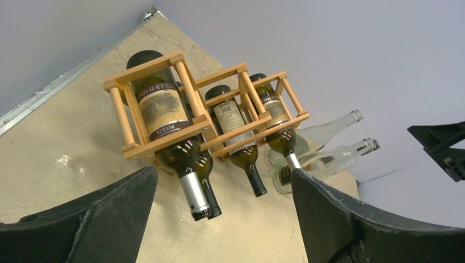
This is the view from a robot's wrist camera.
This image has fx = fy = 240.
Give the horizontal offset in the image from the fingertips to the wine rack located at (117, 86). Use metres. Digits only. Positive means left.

0.170

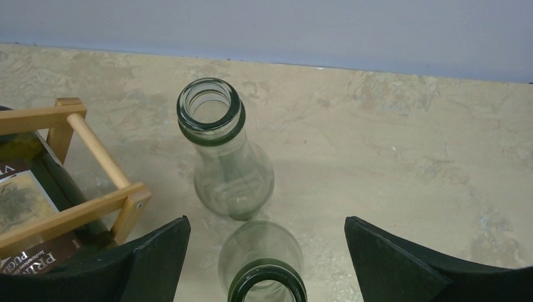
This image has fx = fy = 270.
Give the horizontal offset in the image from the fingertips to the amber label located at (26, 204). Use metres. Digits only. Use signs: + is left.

0.189

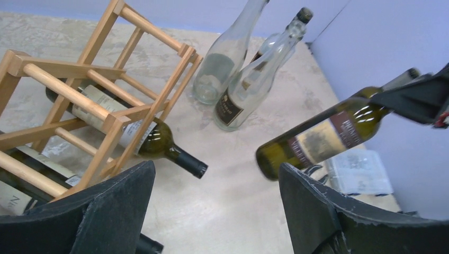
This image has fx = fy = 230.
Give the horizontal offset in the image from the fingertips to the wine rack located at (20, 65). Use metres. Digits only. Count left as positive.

0.197

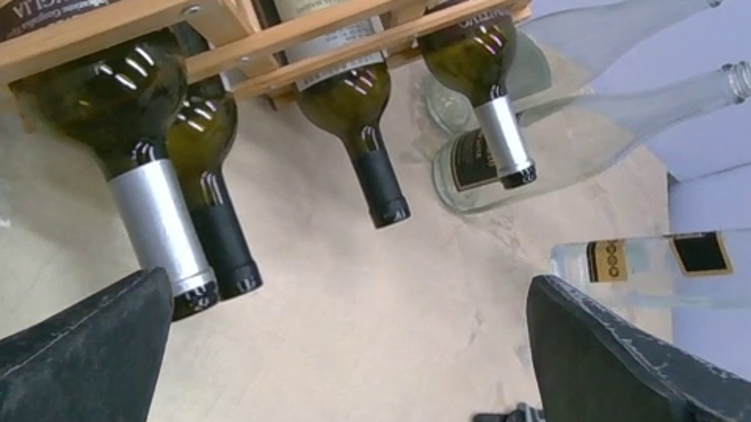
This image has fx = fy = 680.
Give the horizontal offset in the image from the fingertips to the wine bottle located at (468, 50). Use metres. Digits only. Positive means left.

-0.071

